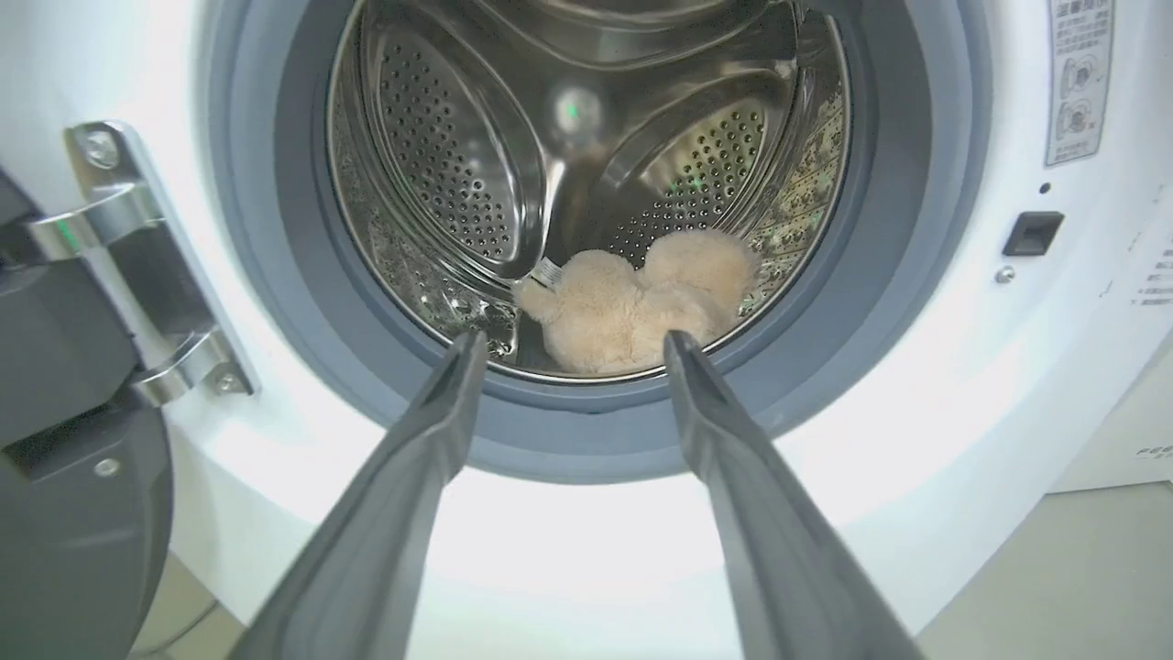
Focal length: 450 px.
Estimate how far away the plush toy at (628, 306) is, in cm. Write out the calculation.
Real size: about 21.3 cm
Edge pixels: (541, 324), (750, 283)
Size in pixels = sqrt((750 - 541)^2 + (324 - 283)^2) = 213 px
Depth = focal length * real size / size in pixels = 450 * 21.3 / 213 = 45.0 cm
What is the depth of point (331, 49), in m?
0.209
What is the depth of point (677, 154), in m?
0.558
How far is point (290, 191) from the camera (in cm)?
20.6
